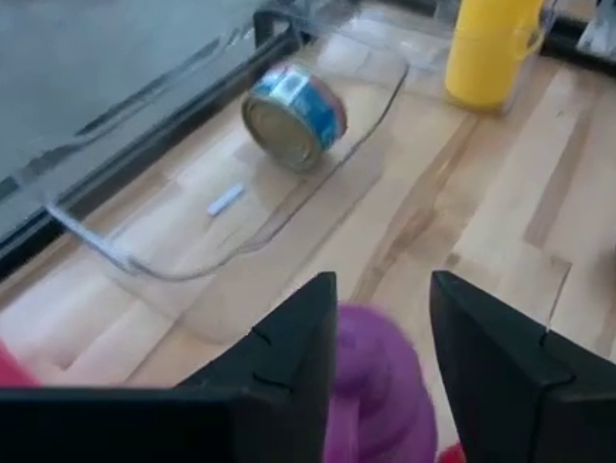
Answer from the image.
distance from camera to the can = 36.9 cm
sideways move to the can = Left 5.1 cm
